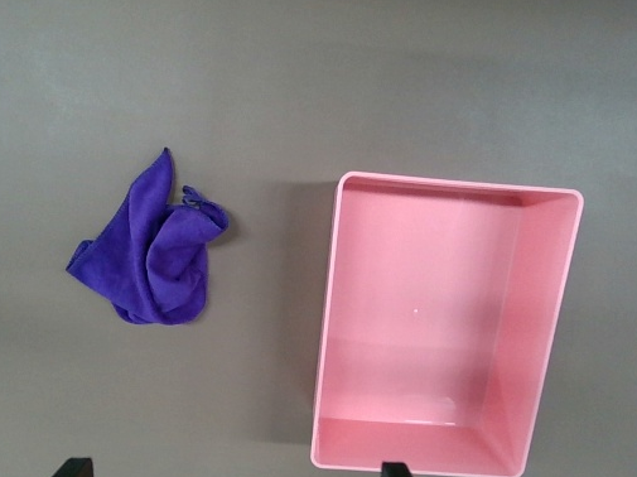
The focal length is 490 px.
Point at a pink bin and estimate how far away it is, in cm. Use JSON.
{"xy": [445, 279], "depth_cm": 59.7}
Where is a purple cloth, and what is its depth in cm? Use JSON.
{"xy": [146, 260], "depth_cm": 53.8}
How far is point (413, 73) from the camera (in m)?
0.541
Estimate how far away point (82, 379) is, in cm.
63.1
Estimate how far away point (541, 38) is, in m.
0.532
